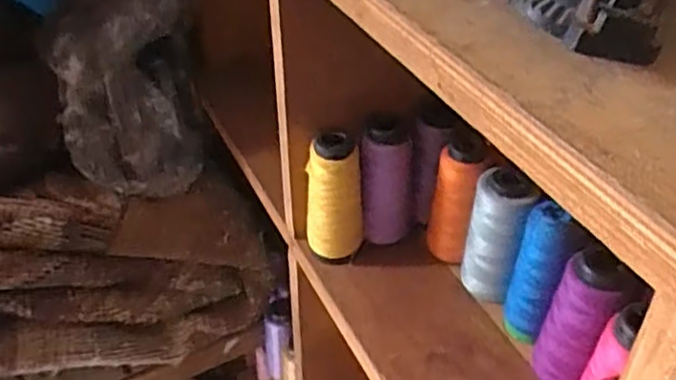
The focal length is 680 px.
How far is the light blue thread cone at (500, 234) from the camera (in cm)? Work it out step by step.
Edges: (516, 170), (471, 295)
True size ~ 10.1 cm
Size in pixels = sqrt((516 - 471)**2 + (295 - 170)**2) = 133 px
Depth = focal length * true size / size in pixels = 680 * 10.1 / 133 = 51.6 cm
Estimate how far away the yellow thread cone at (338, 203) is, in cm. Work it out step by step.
Edges: (333, 129), (334, 261)
True size ~ 10.8 cm
Size in pixels = sqrt((334 - 333)**2 + (261 - 129)**2) = 132 px
Depth = focal length * true size / size in pixels = 680 * 10.8 / 132 = 55.6 cm
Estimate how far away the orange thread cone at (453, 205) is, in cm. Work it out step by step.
Edges: (470, 133), (436, 259)
True size ~ 10.7 cm
Size in pixels = sqrt((470 - 436)**2 + (259 - 133)**2) = 131 px
Depth = focal length * true size / size in pixels = 680 * 10.7 / 131 = 55.5 cm
